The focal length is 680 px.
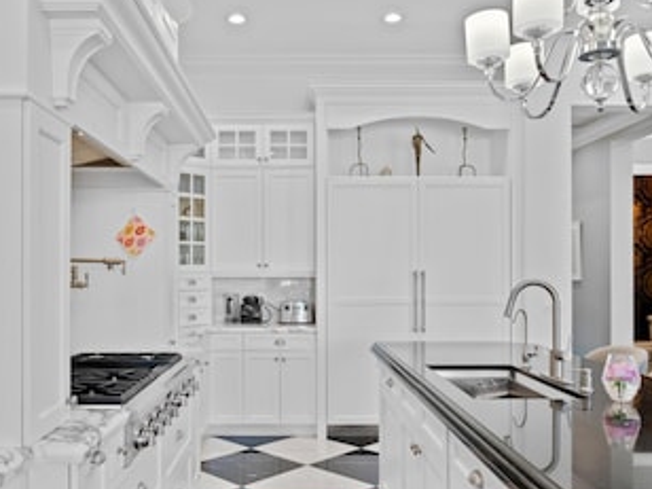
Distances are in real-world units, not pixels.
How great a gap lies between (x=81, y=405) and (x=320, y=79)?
4.06 metres

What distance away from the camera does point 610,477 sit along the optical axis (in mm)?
1201

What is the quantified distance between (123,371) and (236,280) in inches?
121

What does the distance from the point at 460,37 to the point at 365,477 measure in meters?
3.23

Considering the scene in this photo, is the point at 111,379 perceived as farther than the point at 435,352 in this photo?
No

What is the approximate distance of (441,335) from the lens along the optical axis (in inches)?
207

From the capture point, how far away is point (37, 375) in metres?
1.65

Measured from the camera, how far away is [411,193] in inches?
209

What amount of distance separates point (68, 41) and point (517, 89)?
207cm

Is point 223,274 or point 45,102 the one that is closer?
point 45,102

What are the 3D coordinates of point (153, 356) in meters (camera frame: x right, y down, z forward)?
(-0.79, 0.51, 3.04)

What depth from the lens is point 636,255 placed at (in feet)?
28.9

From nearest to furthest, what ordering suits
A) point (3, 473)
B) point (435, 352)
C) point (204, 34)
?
point (3, 473) → point (435, 352) → point (204, 34)

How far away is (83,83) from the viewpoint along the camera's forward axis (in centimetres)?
212

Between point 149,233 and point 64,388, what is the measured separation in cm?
147

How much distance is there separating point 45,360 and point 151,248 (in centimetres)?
157

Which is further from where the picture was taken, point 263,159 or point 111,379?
point 263,159

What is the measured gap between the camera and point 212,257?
5398 mm

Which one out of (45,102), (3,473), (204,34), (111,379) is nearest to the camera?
(3,473)

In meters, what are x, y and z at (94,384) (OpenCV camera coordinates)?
(-0.79, 0.47, 2.27)

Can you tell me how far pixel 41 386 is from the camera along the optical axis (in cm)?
168

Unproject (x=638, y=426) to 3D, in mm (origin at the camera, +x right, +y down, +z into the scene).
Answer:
(731, 429, 1641)

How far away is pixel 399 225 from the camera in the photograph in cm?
529
